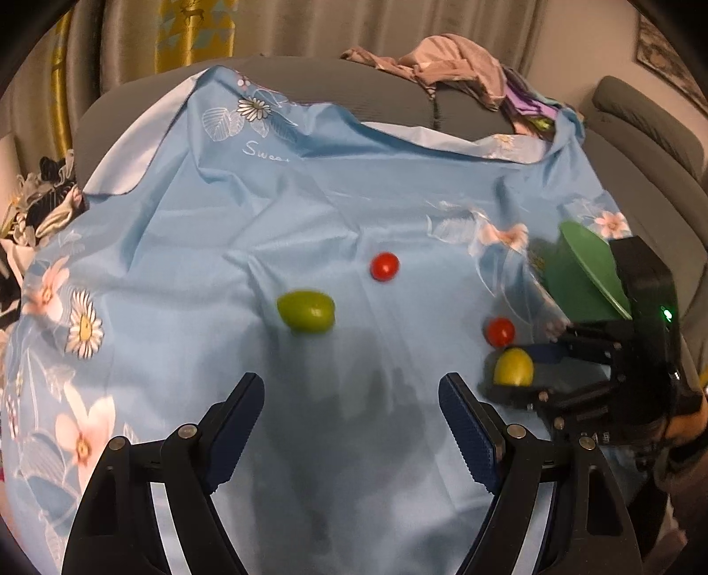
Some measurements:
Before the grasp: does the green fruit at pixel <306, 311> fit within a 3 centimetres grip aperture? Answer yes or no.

no

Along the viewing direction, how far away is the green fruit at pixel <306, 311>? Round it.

0.19 metres

